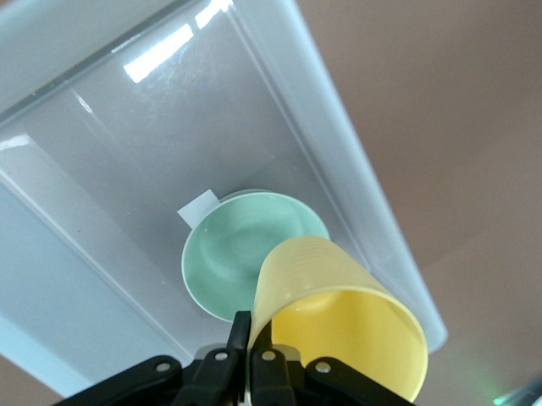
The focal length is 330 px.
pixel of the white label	197,210
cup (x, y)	339,326
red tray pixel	No red tray in this image.
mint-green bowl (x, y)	240,249
